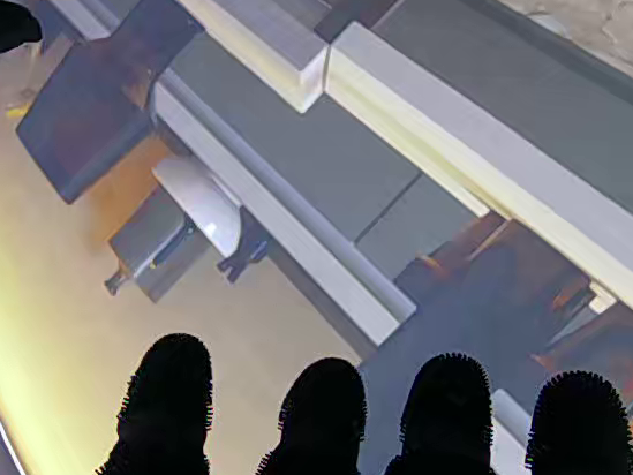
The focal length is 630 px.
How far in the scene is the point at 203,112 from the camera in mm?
672

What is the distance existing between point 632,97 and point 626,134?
0.029m

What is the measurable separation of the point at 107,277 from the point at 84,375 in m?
0.107

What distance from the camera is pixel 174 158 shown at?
2.205 ft

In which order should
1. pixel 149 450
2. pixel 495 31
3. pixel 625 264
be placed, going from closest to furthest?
pixel 149 450, pixel 625 264, pixel 495 31

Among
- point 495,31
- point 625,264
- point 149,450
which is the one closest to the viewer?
point 149,450

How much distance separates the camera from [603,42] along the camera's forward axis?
484 millimetres

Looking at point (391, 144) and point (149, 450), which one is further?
point (391, 144)

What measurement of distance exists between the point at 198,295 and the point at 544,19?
15.18 inches

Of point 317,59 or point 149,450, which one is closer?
point 149,450

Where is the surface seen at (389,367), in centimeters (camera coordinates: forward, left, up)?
(51.3, -5.7, -10.5)

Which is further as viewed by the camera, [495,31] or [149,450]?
[495,31]

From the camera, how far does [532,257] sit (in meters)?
0.493

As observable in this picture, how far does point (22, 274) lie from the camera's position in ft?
2.365

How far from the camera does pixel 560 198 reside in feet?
1.633

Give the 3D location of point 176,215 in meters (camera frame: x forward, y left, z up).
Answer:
(0.649, 0.147, 0.023)

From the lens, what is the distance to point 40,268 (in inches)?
28.08

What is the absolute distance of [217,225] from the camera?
2.049 ft

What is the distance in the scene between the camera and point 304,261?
574mm

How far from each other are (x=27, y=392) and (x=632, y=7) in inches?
25.86

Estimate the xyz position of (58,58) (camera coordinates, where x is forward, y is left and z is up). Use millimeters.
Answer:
(802, 337, 233)

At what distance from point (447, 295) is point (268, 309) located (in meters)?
0.163

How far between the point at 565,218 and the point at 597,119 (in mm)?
82
